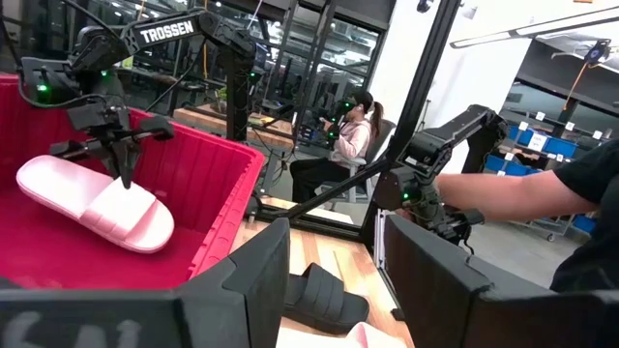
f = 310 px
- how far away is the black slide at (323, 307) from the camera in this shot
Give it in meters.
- The black slide at (323, 307) sits about 0.486 meters away.
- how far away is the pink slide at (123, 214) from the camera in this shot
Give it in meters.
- The pink slide at (123, 214) sits about 0.514 meters away.
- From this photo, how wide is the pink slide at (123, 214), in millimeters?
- 93 millimeters, roughly.
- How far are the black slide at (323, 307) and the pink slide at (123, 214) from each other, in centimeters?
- Around 36.0 centimeters, point to point.
